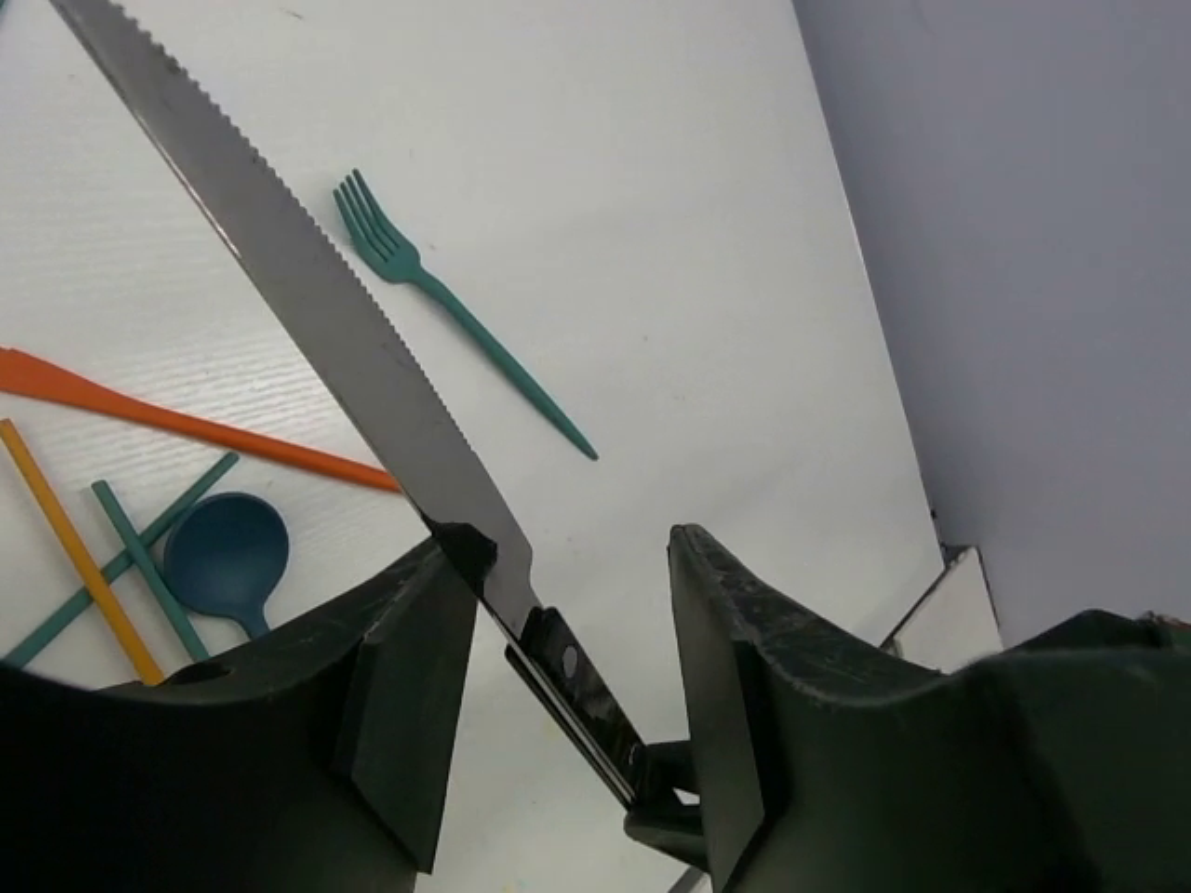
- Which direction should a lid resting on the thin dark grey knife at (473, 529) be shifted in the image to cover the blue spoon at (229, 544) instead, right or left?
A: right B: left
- B
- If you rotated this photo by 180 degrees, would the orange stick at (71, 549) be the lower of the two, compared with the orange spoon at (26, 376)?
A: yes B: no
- B
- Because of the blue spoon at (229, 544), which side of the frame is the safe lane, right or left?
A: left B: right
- B
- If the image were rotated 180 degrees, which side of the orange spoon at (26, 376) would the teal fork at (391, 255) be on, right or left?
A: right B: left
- B
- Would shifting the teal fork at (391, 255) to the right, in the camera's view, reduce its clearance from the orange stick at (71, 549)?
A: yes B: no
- B
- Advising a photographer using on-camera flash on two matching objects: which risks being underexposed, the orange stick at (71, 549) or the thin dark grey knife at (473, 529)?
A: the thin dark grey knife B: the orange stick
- B
